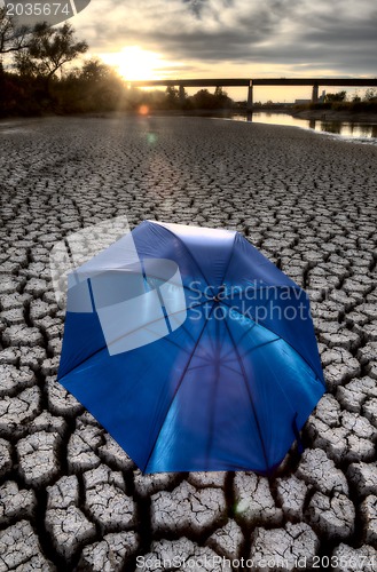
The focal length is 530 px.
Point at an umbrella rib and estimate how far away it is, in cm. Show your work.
Pixel: (178, 388)
Edges: (143, 471), (214, 302)
Span in the image = √((214 − 143)² + (471 − 302)²) = 183 px
Physical span ≈ 57.5 cm
Distance = focal length × physical span ÷ span in the image = 530 × 57.5 ÷ 183 = 166.5 cm
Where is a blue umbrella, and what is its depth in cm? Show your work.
Pixel: (191, 349)
Edges: (81, 267), (297, 434)
Span in the image = √((297 − 81)² + (434 − 267)²) = 273 px
Physical span ≈ 88.6 cm
Distance = focal length × physical span ÷ span in the image = 530 × 88.6 ÷ 273 = 172.0 cm
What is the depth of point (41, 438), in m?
2.039
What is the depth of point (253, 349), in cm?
167.7
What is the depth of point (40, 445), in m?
2.007
